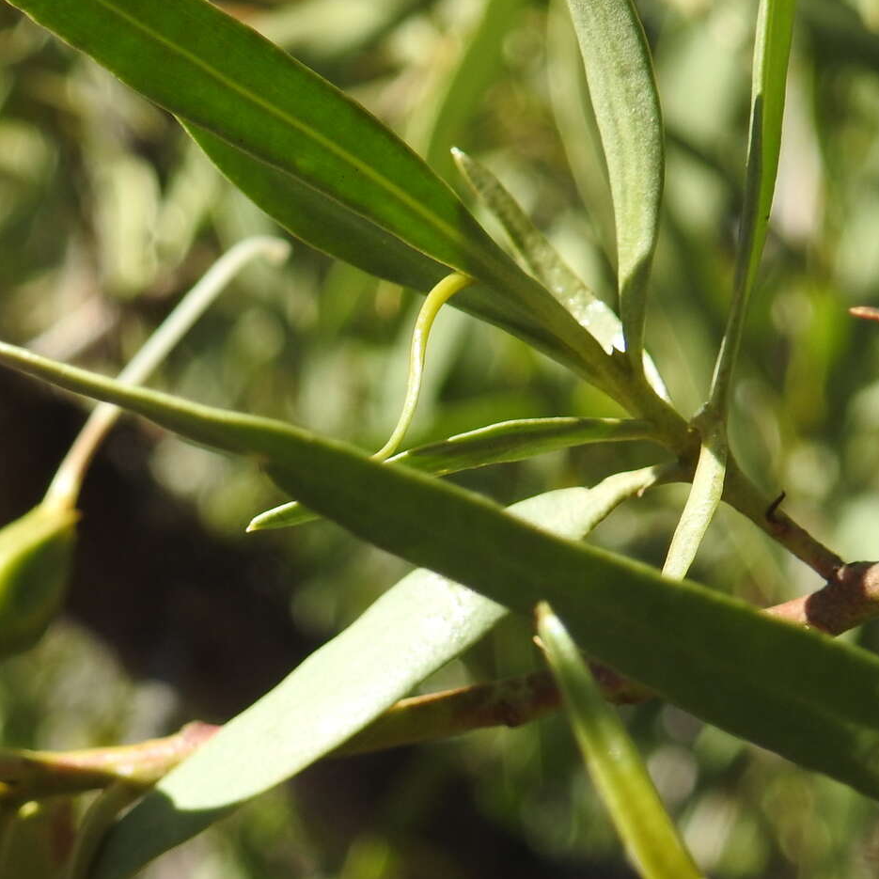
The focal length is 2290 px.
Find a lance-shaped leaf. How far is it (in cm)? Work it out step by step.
Pixel: (329, 693)
Edges: (90, 878), (641, 474)
Apparent size = √((641 - 90)² + (878 - 474)²) = 683 px
Physical size ≈ 2.8 cm
Depth = focal length × physical size / apparent size = 2290 × 2.8 / 683 = 9.4 cm
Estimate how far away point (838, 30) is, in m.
0.16
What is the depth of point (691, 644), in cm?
8.4
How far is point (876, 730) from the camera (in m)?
0.08
